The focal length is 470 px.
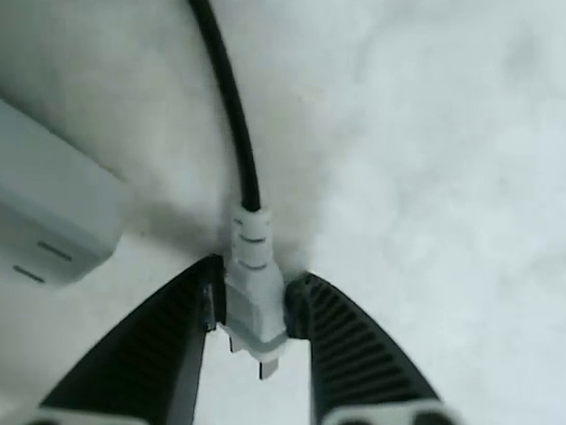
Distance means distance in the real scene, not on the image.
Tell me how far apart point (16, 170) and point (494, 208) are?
0.103 m

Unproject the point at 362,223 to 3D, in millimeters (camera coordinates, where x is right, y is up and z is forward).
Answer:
(20, -3, 119)

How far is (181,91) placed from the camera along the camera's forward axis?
96mm

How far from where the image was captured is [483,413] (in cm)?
18.1

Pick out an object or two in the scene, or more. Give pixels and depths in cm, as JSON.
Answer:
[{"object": "white two-prong plug", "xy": [253, 303], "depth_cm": 12.1}, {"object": "white outlet socket", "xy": [21, 210], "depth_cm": 8.7}]

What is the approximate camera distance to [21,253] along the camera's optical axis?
0.312 feet

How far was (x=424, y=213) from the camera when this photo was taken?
115 millimetres

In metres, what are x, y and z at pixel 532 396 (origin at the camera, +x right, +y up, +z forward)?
(0.087, -0.064, 0.171)

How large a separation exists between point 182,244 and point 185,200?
0.016 meters

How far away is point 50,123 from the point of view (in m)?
0.103

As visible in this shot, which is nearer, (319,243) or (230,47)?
(230,47)

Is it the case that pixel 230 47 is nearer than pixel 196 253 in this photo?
Yes

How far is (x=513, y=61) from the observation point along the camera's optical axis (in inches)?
3.51

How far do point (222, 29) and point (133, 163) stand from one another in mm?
39

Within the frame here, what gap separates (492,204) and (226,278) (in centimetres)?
6.7

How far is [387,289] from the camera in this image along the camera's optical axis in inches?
5.32

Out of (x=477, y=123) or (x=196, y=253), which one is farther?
(x=196, y=253)

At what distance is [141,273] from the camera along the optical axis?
5.38 inches
